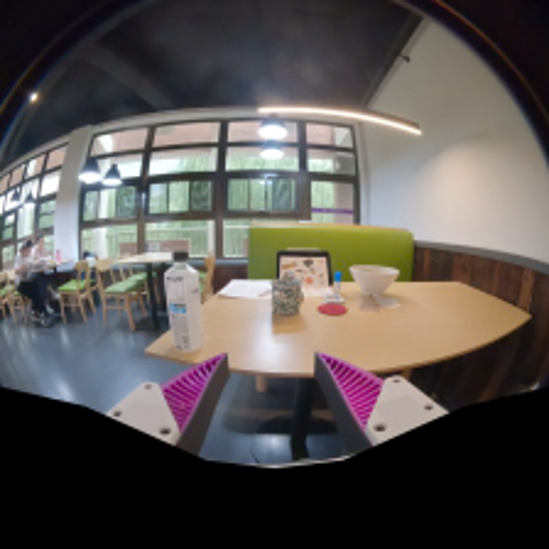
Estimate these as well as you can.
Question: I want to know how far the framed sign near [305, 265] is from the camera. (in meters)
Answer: Approximately 0.97 metres

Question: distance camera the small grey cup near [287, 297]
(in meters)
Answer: Approximately 0.58 metres

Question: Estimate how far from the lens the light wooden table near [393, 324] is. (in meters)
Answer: Approximately 0.49 metres

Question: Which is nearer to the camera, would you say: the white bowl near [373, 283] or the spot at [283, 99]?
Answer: The white bowl near [373, 283]

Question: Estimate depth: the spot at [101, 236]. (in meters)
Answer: Approximately 2.78 metres

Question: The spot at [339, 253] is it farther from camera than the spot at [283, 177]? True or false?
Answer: False

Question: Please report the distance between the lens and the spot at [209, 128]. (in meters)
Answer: Approximately 2.90 metres

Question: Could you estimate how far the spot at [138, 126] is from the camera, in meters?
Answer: Approximately 2.41 metres

